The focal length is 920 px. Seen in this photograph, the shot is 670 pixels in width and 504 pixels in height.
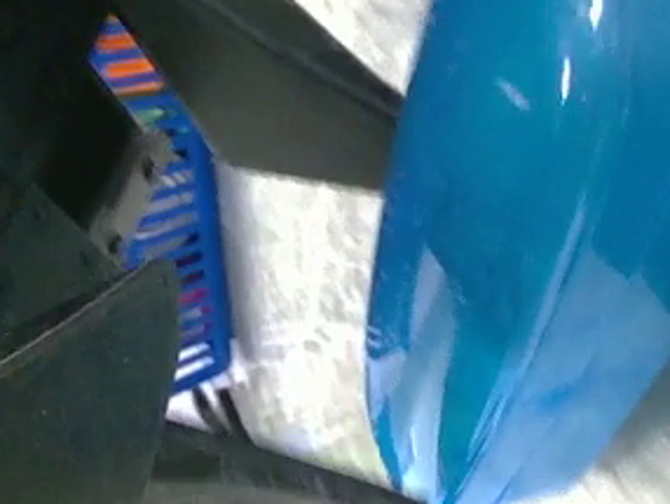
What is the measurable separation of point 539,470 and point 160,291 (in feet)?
0.224

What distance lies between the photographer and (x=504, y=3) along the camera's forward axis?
0.111 m

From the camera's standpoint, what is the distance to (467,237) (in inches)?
5.13

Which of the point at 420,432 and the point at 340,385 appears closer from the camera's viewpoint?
the point at 420,432

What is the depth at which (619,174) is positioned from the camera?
0.102 meters

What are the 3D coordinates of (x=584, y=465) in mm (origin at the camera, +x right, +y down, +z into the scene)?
(43, 37, 158)

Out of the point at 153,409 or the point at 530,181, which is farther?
the point at 153,409

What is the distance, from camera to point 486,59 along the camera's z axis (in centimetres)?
11.6

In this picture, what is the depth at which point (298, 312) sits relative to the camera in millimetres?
448

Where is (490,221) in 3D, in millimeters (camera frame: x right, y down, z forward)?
(21, -4, 124)

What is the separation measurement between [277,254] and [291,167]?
0.247m

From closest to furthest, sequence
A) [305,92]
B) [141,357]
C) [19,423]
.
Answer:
[19,423] < [141,357] < [305,92]

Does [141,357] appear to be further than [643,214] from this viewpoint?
Yes

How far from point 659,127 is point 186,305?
53.1 cm

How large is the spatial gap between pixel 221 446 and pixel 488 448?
0.044 m

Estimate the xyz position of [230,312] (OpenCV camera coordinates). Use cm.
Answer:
(-6.7, 3.9, 62.9)

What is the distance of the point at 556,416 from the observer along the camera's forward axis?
0.459 feet

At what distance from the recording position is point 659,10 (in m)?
0.096

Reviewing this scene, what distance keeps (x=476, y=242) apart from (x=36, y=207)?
9.2 cm

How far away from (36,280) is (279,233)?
0.860ft

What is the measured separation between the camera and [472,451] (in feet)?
0.486

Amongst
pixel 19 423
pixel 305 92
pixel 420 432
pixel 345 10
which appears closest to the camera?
pixel 19 423

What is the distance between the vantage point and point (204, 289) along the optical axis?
60.8 cm
